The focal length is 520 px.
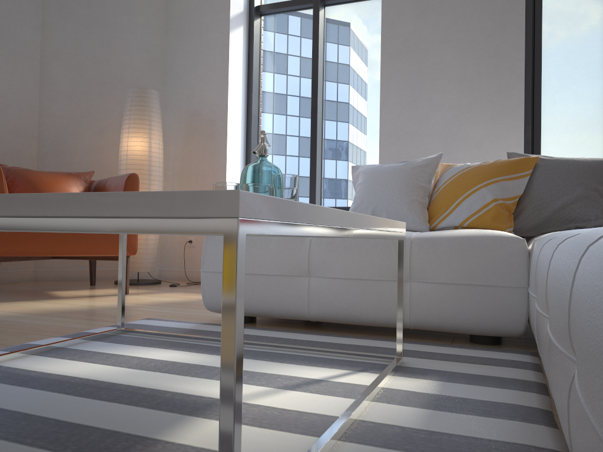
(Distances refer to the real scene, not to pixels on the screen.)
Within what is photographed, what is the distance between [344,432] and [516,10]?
3484 mm

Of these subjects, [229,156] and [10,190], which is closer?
[10,190]

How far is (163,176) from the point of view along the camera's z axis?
166 inches

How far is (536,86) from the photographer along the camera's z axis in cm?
392

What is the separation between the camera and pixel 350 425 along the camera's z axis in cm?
105

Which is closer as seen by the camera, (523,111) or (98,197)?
(98,197)

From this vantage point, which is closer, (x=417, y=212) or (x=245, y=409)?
(x=245, y=409)

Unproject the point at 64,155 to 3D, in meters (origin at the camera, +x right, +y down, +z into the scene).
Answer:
(-1.96, -0.59, 4.31)

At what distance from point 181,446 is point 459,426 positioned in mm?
552

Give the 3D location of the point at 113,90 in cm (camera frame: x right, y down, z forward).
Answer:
(-161, -116, 447)

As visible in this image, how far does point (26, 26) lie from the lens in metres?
4.12

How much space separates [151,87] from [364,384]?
154 inches

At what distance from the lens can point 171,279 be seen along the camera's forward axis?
4540 millimetres

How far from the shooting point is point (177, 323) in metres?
2.25

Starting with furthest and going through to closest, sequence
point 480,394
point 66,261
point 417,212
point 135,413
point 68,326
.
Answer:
1. point 66,261
2. point 417,212
3. point 68,326
4. point 480,394
5. point 135,413

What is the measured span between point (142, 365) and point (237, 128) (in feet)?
10.8

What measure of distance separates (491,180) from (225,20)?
292cm

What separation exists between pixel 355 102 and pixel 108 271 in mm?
2546

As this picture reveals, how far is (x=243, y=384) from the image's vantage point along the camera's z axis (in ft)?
4.36

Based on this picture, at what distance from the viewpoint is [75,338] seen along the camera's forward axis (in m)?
1.79

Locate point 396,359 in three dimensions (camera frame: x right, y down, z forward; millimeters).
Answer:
(283, 401, 1565)

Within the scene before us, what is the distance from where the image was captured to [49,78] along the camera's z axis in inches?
168

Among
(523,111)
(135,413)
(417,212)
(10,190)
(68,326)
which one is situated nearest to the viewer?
(135,413)
